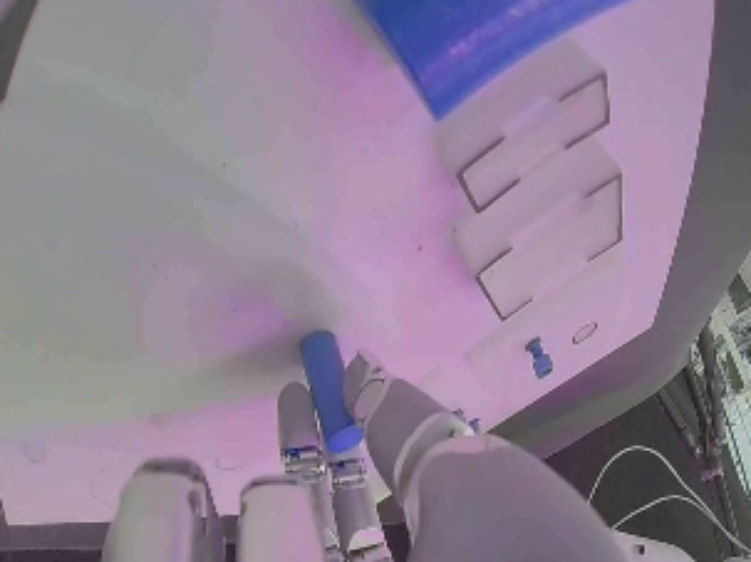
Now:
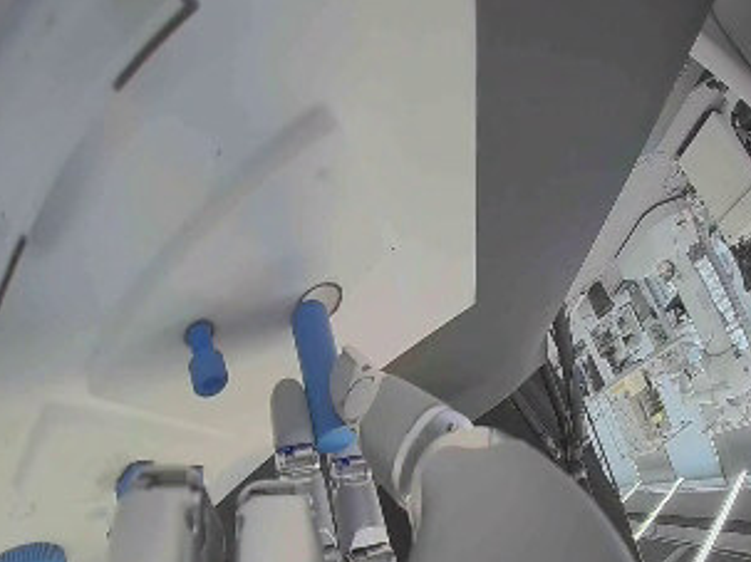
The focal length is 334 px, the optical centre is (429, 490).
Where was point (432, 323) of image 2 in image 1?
[626, 339]
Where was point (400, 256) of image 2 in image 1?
[623, 305]
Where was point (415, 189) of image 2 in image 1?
[640, 274]
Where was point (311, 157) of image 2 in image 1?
[606, 266]
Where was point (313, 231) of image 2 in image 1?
[595, 297]
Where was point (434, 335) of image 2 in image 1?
[624, 346]
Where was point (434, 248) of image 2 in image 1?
[640, 299]
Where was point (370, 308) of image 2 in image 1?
[600, 332]
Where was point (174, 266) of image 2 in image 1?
[541, 309]
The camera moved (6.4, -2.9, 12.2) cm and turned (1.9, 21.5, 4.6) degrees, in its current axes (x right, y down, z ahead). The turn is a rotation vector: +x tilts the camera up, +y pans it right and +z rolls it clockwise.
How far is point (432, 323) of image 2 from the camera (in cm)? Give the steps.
Match in image 1: (626, 339)
Lens distortion: too large to triangulate
Estimated depth: about 21.8 cm
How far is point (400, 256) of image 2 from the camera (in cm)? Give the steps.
Match in image 1: (623, 305)
Lens distortion: too large to triangulate
Estimated depth: about 14.2 cm
